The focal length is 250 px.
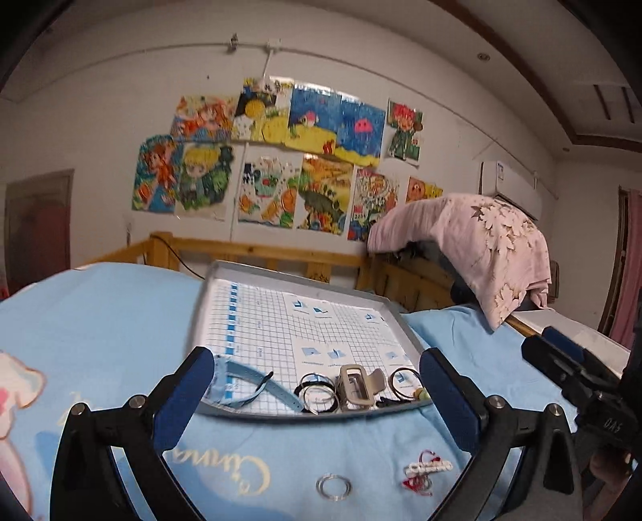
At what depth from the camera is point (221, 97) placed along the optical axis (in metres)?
0.87

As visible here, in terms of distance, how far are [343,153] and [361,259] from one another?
0.54m

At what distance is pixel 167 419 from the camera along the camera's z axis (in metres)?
0.06

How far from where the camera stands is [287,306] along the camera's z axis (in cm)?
39.4

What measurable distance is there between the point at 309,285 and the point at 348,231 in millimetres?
823

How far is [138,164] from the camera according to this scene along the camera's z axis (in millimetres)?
857

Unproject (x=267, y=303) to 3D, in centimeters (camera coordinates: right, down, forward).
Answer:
(-7.9, 3.8, 38.5)

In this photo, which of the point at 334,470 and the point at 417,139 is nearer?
the point at 334,470

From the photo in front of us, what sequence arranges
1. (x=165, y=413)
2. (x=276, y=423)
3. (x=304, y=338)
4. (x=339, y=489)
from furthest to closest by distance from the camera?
(x=304, y=338) → (x=276, y=423) → (x=339, y=489) → (x=165, y=413)

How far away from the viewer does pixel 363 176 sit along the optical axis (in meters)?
1.15

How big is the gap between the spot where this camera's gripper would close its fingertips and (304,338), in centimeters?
22.6

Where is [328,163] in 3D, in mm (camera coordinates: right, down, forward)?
(55, -556, 1091)

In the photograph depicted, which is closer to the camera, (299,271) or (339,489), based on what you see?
(339,489)

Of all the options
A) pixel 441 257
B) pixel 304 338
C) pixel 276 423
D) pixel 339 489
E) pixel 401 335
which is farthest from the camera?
pixel 441 257

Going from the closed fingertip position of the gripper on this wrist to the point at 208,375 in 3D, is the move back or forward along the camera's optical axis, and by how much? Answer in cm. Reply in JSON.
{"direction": "back", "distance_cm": 3.4}

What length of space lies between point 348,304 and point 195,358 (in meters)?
0.41

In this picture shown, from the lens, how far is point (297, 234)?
45.54 inches

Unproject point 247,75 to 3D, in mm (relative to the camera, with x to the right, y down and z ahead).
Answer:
(-339, -992, 857)

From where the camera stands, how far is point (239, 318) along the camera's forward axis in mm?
330

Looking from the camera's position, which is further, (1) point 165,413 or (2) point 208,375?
(2) point 208,375

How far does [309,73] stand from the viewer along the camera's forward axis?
0.92m

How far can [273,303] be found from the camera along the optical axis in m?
0.39

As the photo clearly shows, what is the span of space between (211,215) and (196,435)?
3.379 feet

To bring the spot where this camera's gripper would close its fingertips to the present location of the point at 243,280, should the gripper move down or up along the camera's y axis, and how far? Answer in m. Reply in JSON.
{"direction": "up", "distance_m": 0.033}

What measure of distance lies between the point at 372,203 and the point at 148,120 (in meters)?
1.23

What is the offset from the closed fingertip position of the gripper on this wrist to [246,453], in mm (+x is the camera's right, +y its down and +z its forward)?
(-65, 125, 50)

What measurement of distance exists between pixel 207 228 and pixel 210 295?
0.82 meters
